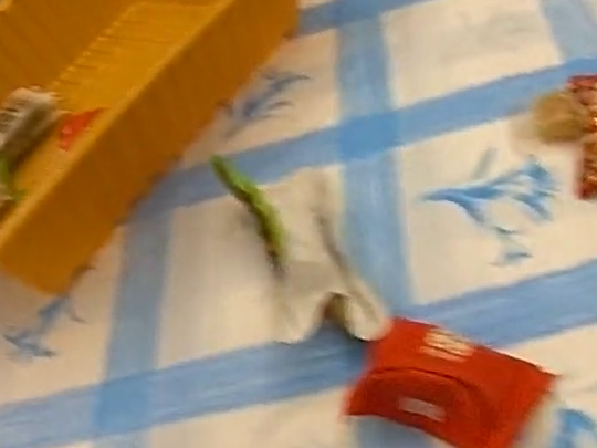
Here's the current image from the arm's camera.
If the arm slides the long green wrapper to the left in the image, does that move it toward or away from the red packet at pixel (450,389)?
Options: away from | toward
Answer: away from
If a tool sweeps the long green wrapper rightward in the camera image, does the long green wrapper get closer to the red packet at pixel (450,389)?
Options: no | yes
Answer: yes
